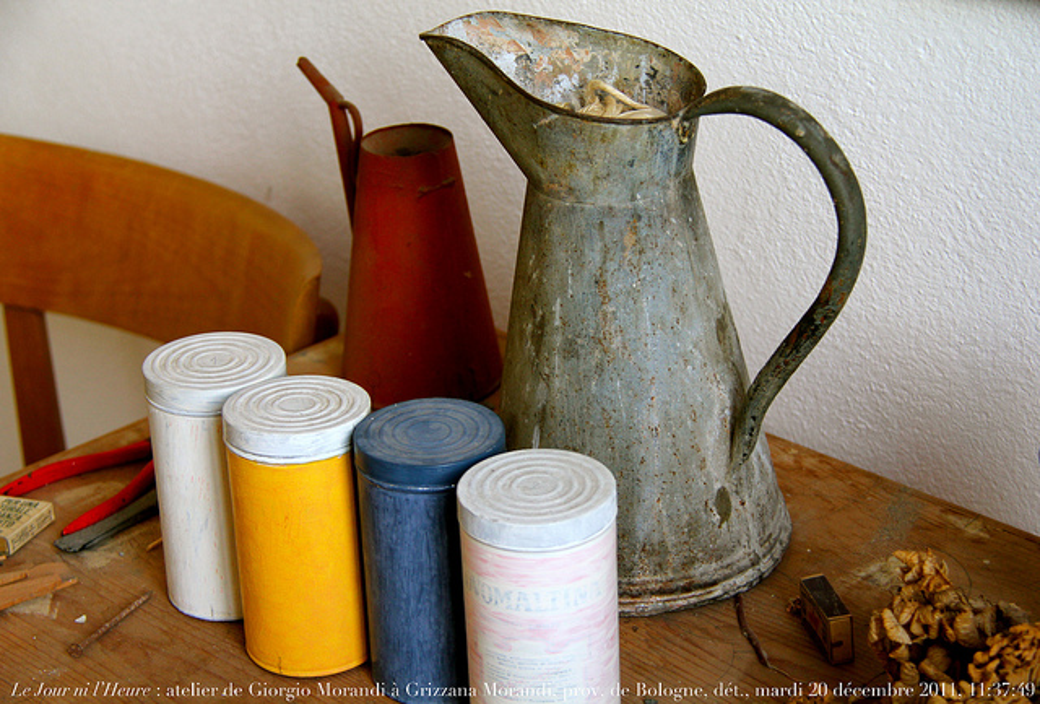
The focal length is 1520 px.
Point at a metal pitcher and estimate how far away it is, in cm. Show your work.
Pixel: (641, 291)
Edges: (567, 23), (719, 594)
Size in the image = sqrt((719 - 567)**2 + (594 - 23)**2) = 591 px
True size ~ 34.4 cm
Depth = focal length * true size / size in the image = 1520 * 34.4 / 591 = 88.5 cm
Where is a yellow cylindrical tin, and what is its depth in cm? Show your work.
Pixel: (296, 522)
Edges: (290, 379), (306, 675)
Size in the image = sqrt((306 - 290)**2 + (675 - 379)**2) = 296 px
True size ~ 16.9 cm
Depth = focal length * true size / size in the image = 1520 * 16.9 / 296 = 86.8 cm
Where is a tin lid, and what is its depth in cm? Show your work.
Pixel: (537, 499)
Edges: (459, 504), (616, 495)
Size in the image = sqrt((616 - 459)**2 + (504 - 495)**2) = 157 px
True size ~ 8.2 cm
Depth = focal length * true size / size in the image = 1520 * 8.2 / 157 = 79.4 cm
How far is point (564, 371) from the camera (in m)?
0.89
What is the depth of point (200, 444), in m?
0.90
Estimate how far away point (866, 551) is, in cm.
96.6
